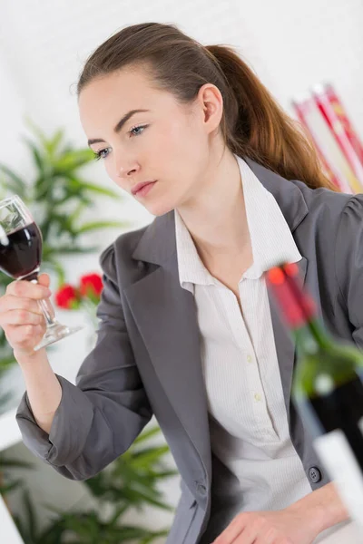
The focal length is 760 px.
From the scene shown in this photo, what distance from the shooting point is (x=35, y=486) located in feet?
10.8

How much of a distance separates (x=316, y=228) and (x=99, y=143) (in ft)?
1.64

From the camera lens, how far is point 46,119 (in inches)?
144

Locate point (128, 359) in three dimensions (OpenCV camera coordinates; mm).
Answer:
(-129, 213, 1840)

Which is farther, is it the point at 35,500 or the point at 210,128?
the point at 35,500

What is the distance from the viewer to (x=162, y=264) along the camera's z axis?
184cm

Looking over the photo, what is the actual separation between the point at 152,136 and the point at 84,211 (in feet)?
6.87

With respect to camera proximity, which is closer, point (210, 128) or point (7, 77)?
point (210, 128)

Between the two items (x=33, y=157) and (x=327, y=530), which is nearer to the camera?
(x=327, y=530)

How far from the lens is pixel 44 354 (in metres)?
1.54

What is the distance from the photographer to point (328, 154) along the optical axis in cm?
306

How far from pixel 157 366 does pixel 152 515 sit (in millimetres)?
1868

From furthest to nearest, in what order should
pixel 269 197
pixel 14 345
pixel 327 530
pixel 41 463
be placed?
pixel 41 463
pixel 269 197
pixel 14 345
pixel 327 530

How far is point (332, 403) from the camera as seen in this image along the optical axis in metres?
0.70

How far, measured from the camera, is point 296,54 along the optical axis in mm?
3447

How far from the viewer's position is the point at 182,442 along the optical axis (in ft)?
5.77

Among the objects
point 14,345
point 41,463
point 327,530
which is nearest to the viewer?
point 327,530

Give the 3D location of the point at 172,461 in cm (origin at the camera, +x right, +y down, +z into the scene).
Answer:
(-4, 85, 339)

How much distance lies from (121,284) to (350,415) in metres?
1.20

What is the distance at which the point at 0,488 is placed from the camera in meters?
3.02

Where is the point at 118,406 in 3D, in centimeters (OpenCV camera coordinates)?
(-15, 32, 179)

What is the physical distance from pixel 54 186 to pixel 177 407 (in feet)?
6.37

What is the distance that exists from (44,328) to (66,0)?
261 centimetres
